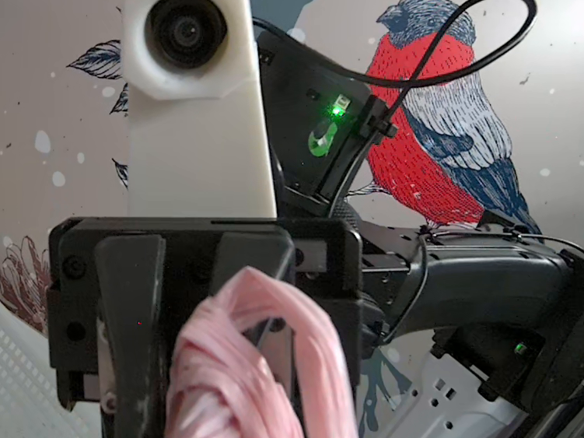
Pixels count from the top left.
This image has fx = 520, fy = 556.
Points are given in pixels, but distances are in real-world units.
Going straight from the point at (x=482, y=315) to the point at (x=444, y=431) covers 13 centimeters.
The depth of the point at (x=417, y=3) is 74 centimeters.
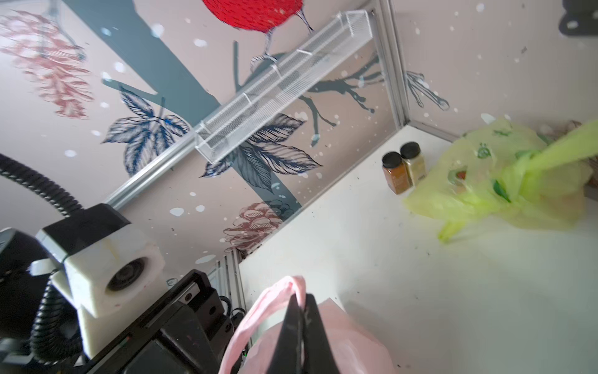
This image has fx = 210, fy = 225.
Going straight from the point at (x=255, y=24) to the point at (x=176, y=177) covers 41 centimeters.
The depth of the point at (x=491, y=52) is 41 centimeters.
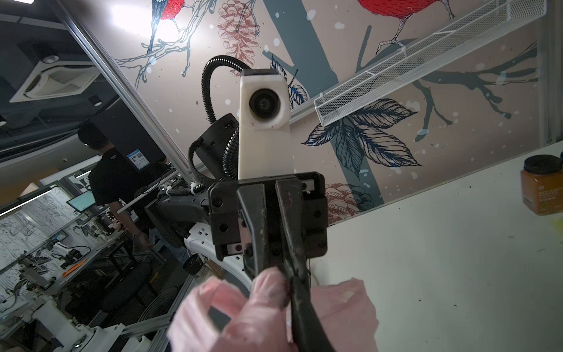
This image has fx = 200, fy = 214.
Going straight from the point at (x=508, y=174) to the point at (x=410, y=202) covers 22 centimeters.
The depth of the point at (x=410, y=202) is 58 centimeters.
